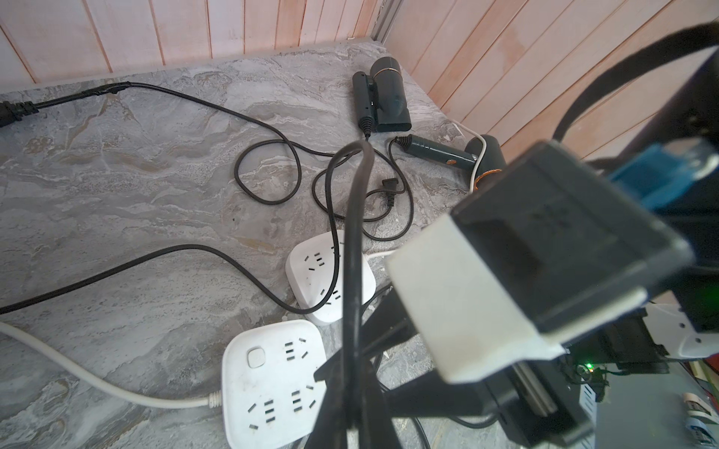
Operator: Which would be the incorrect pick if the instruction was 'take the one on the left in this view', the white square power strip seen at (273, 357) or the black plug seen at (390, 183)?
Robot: the black plug
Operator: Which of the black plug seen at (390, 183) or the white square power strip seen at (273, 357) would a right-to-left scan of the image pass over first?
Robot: the black plug
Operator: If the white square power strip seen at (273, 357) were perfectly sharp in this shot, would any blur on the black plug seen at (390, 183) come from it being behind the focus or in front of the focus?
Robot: behind the focus
